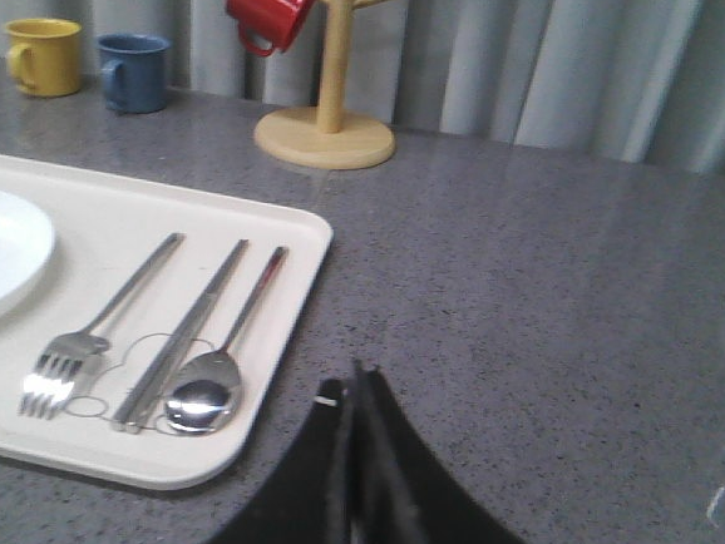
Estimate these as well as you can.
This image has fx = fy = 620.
Between pixel <516, 204> and pixel <291, 62>, how much farther out is the latter (centimetres)?
Answer: 13.5
Please give distance of pixel <516, 204> from pixel <453, 20>. In centimetres, please.
Answer: 23.4
What's farther from the viewpoint: pixel <307, 443> or pixel <171, 119>?
Answer: pixel <171, 119>
Is distance camera to pixel <547, 163> smaller than 30 cm? (Y/N)
Answer: N
Give me the depth of pixel <453, 20>. In centimetres, please.
Answer: 67.1
What's the 3D distance pixel <291, 62> to pixel <547, 163> (centimetres)?
Answer: 31.3
If I'm looking through this camera, how far away is pixel <617, 513> (centimetres)?
Answer: 30.3
